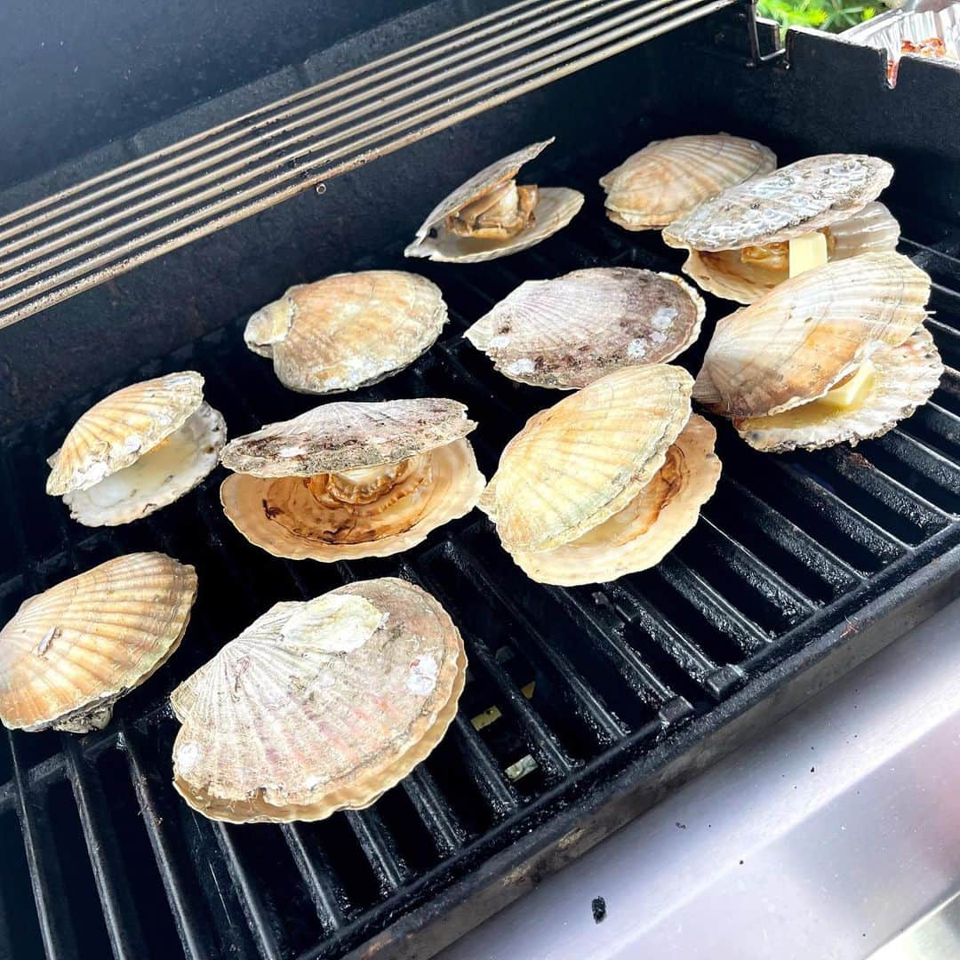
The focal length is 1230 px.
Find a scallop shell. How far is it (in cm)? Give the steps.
Pixel: (320, 705)
Endpoints: (176, 785), (455, 627)
Size in pixels = sqrt((455 - 176)^2 + (785 - 627)^2) = 321 px
Actual size: about 11.7 cm
Distance = focal length * actual size / size in pixels = 1230 * 11.7 / 321 = 44.8 cm
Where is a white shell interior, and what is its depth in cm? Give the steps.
Pixel: (154, 475)
Endpoints: (81, 523), (225, 427)
Size in pixels = sqrt((225 - 81)^2 + (523 - 427)^2) = 173 px
Actual size: about 8.4 cm
Distance = focal length * actual size / size in pixels = 1230 * 8.4 / 173 = 59.7 cm
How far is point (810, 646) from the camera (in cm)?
44.0
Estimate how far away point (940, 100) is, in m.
0.593
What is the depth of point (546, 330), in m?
0.599
